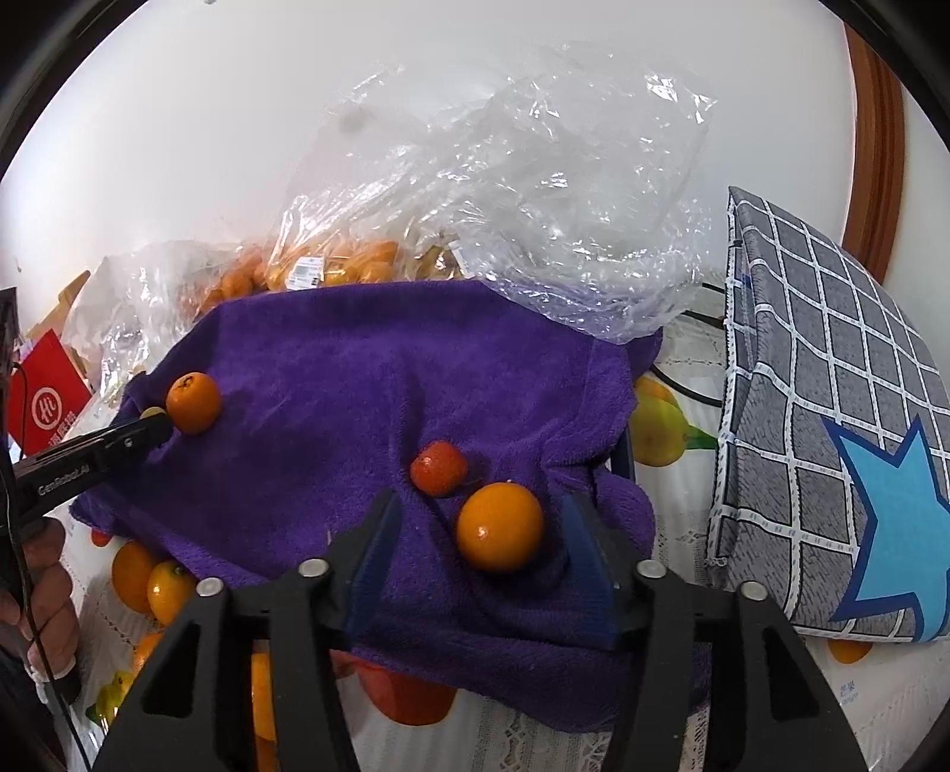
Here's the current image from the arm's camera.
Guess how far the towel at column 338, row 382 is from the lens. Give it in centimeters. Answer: 21.8 cm
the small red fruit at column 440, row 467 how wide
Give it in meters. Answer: 0.023 m
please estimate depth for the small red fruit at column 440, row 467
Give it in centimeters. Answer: 14.4 cm
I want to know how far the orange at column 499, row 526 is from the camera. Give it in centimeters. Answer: 11.7 cm
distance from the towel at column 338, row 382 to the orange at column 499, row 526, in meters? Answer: 0.150 m
